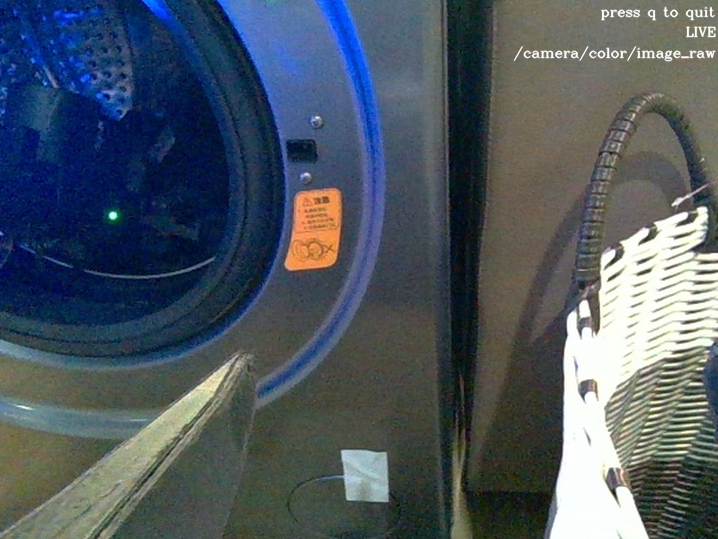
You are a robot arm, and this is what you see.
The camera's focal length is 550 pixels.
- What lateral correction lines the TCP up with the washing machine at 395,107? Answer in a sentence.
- Lining my fingers up with the washing machine at 395,107 takes a sideways move of 0.023 m to the left.
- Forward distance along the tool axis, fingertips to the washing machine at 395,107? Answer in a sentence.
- The along-axis distance from the fingertips to the washing machine at 395,107 works out to 0.228 m.
